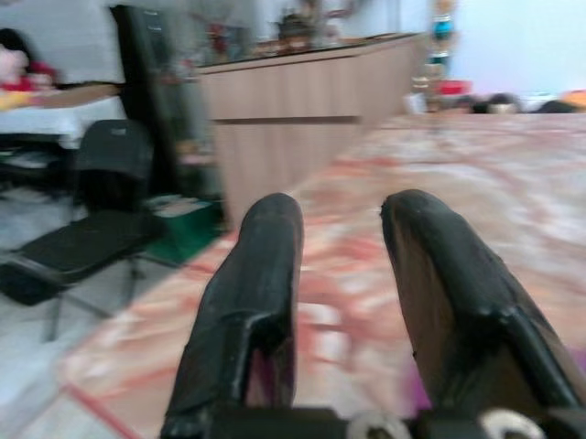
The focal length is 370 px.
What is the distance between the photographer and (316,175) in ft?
1.93

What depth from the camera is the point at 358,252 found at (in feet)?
1.20

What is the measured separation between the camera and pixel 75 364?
0.28m

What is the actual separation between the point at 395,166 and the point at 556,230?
0.26 meters

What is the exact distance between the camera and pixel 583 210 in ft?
1.28

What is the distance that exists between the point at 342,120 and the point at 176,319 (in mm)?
791

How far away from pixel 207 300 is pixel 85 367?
0.26m

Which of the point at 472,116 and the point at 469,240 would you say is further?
the point at 472,116

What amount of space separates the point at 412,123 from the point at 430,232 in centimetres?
81.0

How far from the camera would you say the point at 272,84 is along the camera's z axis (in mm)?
1054

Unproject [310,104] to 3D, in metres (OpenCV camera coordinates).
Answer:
(0.044, -0.306, 1.015)

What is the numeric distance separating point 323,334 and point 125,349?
154mm

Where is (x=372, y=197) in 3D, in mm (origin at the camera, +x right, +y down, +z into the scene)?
(102, -24, 485)

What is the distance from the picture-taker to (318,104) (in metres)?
1.00

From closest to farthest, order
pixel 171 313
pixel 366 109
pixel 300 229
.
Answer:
pixel 300 229, pixel 171 313, pixel 366 109

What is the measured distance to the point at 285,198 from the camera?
9.5cm

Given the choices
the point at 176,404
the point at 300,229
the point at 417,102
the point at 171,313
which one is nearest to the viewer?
the point at 176,404

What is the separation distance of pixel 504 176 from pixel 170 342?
464 mm

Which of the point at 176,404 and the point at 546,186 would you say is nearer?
the point at 176,404

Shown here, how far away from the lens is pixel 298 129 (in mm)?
1074

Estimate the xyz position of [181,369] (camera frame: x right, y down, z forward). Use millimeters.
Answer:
(-21, 29, 69)

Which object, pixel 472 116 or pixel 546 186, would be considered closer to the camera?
pixel 546 186

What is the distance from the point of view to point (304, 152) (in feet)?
3.60
